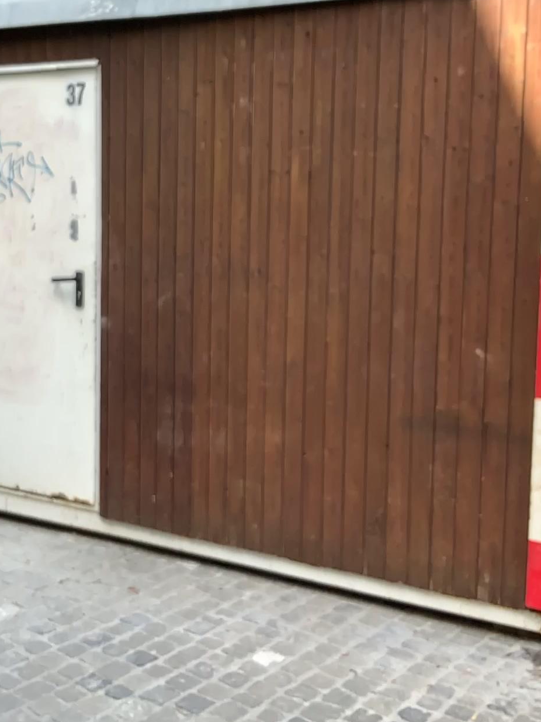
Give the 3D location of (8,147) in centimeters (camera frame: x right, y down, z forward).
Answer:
(-123, -100, 432)

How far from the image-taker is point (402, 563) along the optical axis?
3695 millimetres

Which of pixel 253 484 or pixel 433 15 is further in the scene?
pixel 253 484

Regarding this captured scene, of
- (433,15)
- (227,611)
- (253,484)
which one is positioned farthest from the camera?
(253,484)

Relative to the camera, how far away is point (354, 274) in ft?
11.9

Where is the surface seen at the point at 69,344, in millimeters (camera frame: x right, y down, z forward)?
(-922, -75, 4281)

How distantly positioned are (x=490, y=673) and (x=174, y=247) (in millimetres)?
2027

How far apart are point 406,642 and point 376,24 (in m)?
2.25

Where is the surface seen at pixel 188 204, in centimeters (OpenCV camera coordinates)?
(-35, -66, 391)

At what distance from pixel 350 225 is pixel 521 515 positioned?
122 cm

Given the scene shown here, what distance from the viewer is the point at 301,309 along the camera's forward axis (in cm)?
374

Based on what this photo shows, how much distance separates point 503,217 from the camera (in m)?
3.33

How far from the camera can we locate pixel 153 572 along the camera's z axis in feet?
13.1

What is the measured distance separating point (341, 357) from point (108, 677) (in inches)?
56.7

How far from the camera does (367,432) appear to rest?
12.1 feet

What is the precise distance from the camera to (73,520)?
441cm

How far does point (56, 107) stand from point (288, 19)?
1.19 m

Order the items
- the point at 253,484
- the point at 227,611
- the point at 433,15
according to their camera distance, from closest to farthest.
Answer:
the point at 433,15, the point at 227,611, the point at 253,484

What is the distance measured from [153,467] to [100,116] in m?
1.56

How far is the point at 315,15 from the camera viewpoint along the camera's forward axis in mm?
3543

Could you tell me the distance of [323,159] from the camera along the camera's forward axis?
3.61 metres
